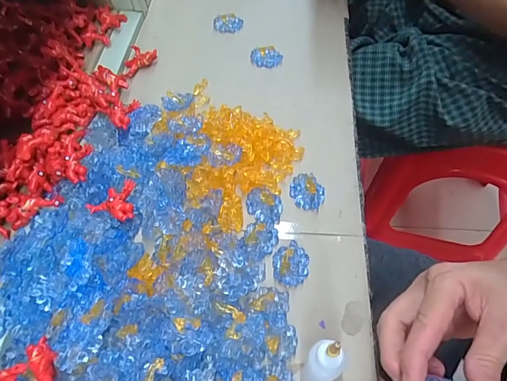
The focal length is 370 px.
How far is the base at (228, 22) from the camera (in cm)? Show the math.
Opposite edges: (213, 23), (243, 23)
True span ≈ 4.1 cm
Span in the image = 243 - 213 = 30 px
Distance = focal length · true span / span in the image = 370 · 4.1 / 30 = 50.6 cm
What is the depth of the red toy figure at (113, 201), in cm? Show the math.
Opposite edges: (86, 206), (134, 207)
True span ≈ 4.5 cm
Span in the image = √((134 - 86)² + (207 - 206)²) = 48 px
Distance = focal length · true span / span in the image = 370 · 4.5 / 48 = 34.7 cm
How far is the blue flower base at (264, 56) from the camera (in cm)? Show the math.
Opposite edges: (250, 57), (283, 57)
True span ≈ 4.1 cm
Span in the image = 283 - 250 = 33 px
Distance = focal length · true span / span in the image = 370 · 4.1 / 33 = 46.0 cm
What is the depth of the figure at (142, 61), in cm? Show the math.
Opposite edges: (139, 48), (127, 77)
True span ≈ 4.0 cm
Span in the image = √((139 - 127)² + (77 - 48)²) = 31 px
Distance = focal length · true span / span in the image = 370 · 4.0 / 31 = 47.7 cm
